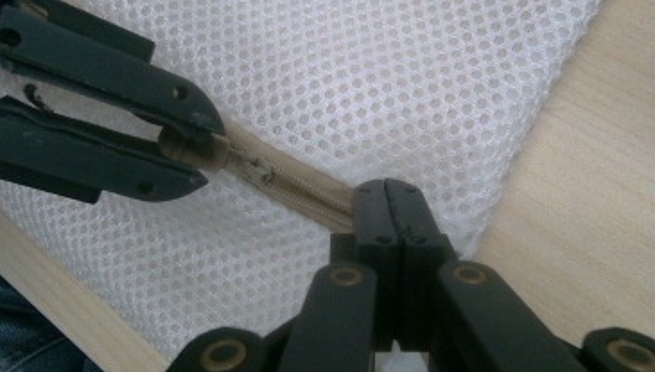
I'd like to know which is nearer the camera: the surface at [61, 263] or the bag @ [372, 70]. The bag @ [372, 70].
Which is closer: the surface at [110, 290], the surface at [611, 97]? The surface at [611, 97].
Report the point-to-point distance between the bag @ [372, 70] and the surface at [399, 157]. 2.8 centimetres.
Compute the norm of the vector from the surface at [431, 76] to the slider @ [257, 168]. 5.9 centimetres.
In this picture, how far from the camera is the slider @ [257, 168]? 12.1 centimetres.
